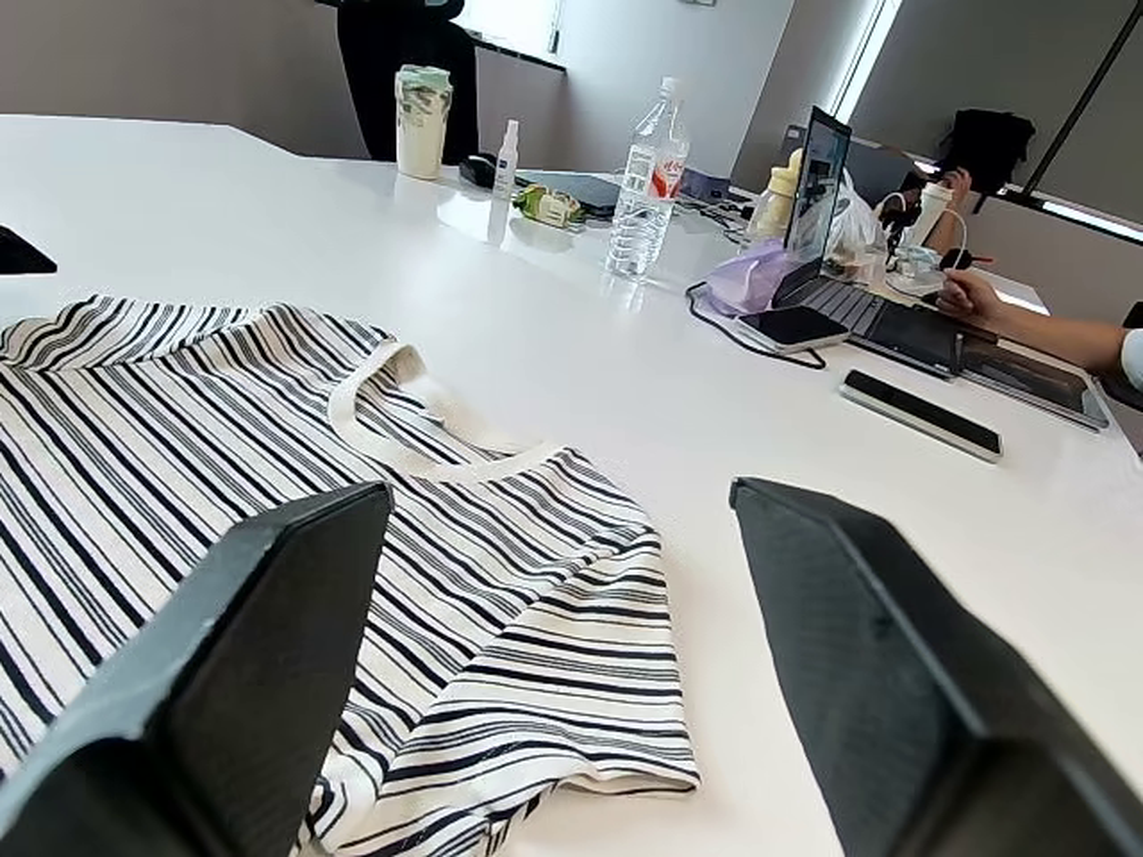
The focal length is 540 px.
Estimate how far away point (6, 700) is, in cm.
17.5
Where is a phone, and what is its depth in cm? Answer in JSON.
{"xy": [920, 416], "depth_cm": 55.9}
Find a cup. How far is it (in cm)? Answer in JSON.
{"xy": [424, 122], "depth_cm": 88.4}
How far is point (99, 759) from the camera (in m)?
0.048
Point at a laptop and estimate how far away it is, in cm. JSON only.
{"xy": [813, 179], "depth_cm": 82.0}
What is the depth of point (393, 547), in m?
0.263
